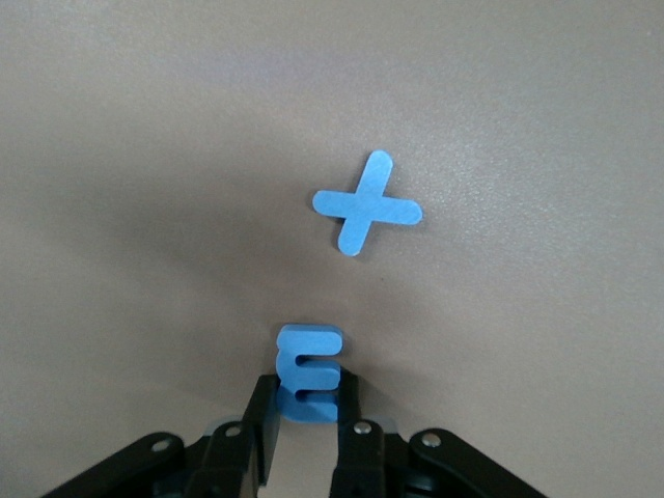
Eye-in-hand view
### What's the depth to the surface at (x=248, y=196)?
14.5 cm.

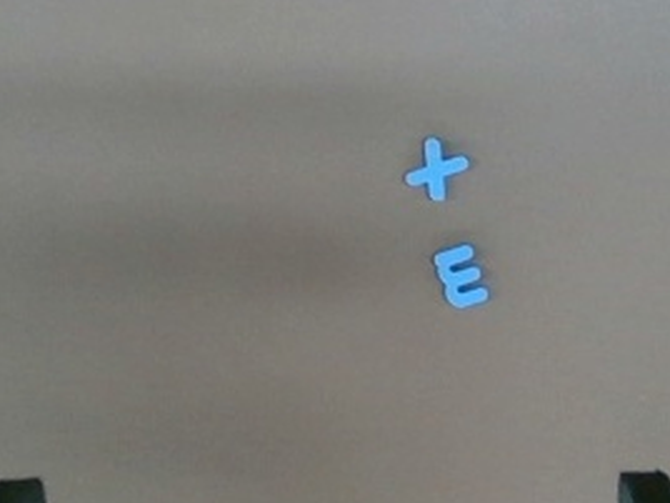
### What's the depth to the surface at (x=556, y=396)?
60.0 cm.

